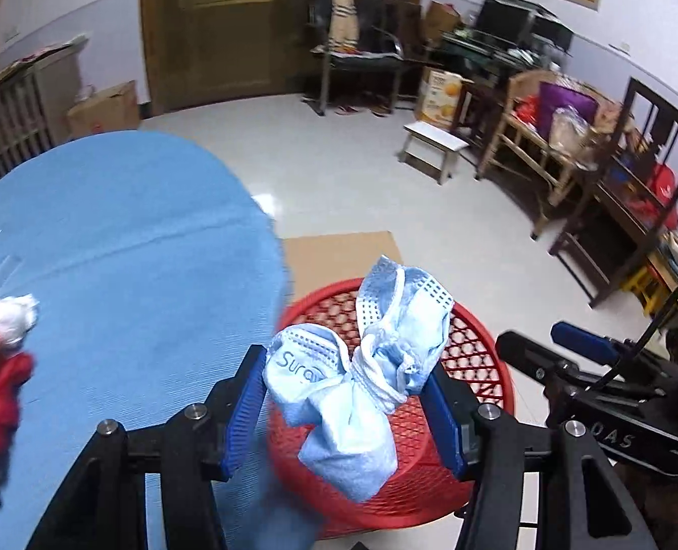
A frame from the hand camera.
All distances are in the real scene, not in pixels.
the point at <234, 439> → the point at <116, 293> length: 23cm
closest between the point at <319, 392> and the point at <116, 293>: the point at <319, 392>
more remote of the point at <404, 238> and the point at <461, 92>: the point at <461, 92>
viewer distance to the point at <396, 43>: 172cm
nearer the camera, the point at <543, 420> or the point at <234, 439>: the point at <234, 439>
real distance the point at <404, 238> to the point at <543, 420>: 86cm
